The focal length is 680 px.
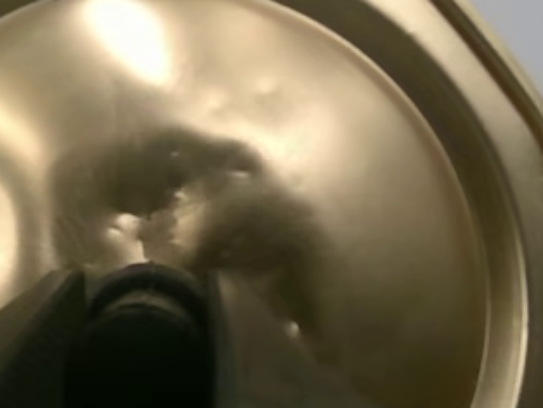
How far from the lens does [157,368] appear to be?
11.5 cm

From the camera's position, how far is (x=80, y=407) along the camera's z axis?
0.382ft

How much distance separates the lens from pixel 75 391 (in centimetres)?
11.6

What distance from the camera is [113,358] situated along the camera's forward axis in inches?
4.52

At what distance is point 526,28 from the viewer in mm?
503

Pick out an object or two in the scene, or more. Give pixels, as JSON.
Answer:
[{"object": "gold lid", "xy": [174, 98]}]
